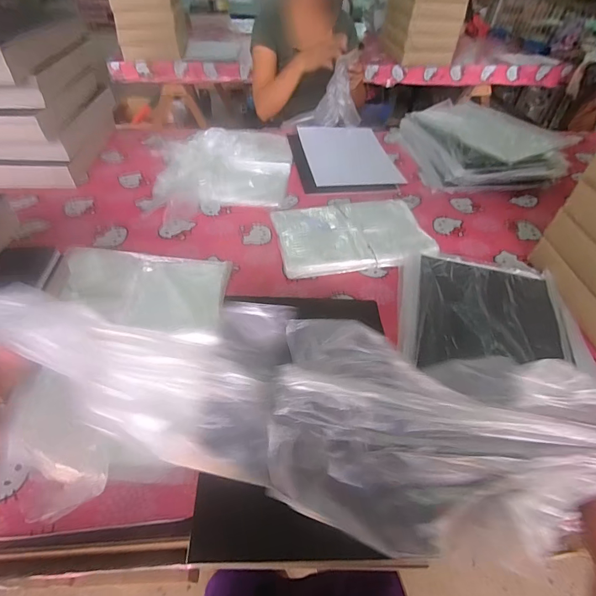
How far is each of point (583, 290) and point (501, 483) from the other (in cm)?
54.1

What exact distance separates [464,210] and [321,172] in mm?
398

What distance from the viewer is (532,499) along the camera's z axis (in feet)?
0.941

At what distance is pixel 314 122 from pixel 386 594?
130.8 cm

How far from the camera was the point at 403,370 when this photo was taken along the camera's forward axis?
0.346 metres

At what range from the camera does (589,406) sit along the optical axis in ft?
1.006

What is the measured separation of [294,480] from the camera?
32.3 centimetres

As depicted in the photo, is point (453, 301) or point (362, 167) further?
point (362, 167)

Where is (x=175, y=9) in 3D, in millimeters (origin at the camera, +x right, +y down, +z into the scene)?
(-592, -1385, 1922)

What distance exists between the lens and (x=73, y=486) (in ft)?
1.401

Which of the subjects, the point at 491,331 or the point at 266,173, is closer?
the point at 491,331

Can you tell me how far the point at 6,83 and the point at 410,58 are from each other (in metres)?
1.950

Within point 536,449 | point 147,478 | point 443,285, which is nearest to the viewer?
point 536,449

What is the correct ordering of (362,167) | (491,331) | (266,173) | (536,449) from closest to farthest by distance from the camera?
(536,449)
(491,331)
(266,173)
(362,167)

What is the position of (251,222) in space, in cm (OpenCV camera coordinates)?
(-11.2, -17.5, 90.0)

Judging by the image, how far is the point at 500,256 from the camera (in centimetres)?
83.8

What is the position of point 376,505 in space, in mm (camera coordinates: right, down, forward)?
(66, 176, 304)

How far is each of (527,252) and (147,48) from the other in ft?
6.713

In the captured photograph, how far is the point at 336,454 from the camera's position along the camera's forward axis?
329mm

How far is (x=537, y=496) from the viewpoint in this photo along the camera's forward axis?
0.288 m

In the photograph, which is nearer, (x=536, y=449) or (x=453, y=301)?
(x=536, y=449)

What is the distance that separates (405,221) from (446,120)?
0.562 metres

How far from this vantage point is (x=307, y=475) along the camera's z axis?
32.4cm
